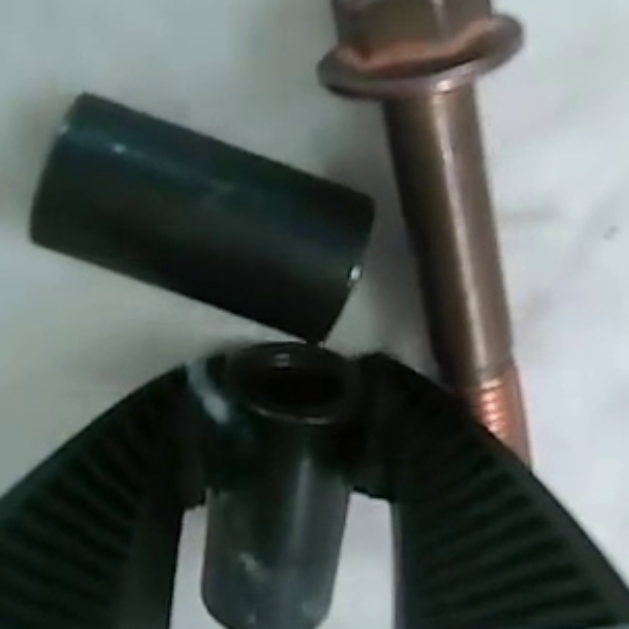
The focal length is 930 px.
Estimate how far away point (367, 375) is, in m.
0.121
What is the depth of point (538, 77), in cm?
10.8
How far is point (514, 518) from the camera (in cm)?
9.9
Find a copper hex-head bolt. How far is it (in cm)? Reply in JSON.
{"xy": [445, 197], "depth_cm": 10.8}
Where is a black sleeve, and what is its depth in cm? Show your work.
Location: (274, 530)
Edges: (203, 492), (350, 492)
Size in the image = 350 − 203 = 147 px
Real size ≈ 1.9 cm
Depth = focal length × real size / size in the image = 930 × 1.9 / 147 = 12.0 cm
